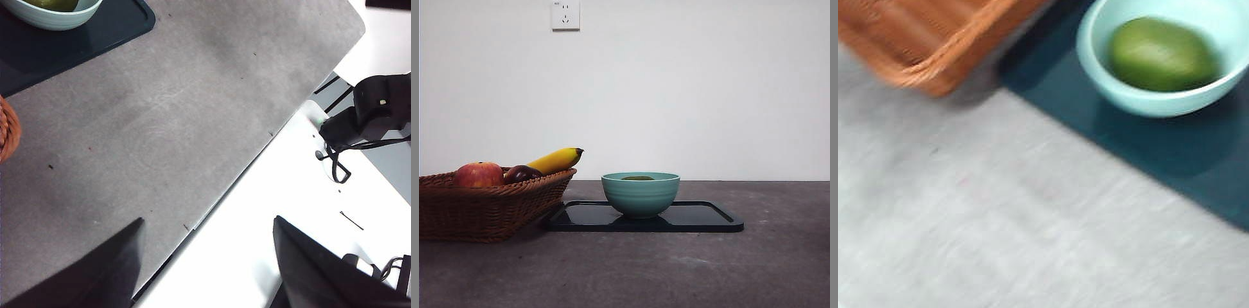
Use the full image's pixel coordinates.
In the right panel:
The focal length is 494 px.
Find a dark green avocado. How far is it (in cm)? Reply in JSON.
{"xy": [1160, 53], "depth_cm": 35.2}
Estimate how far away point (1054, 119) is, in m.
0.416
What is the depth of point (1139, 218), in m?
0.362
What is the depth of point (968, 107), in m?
0.450
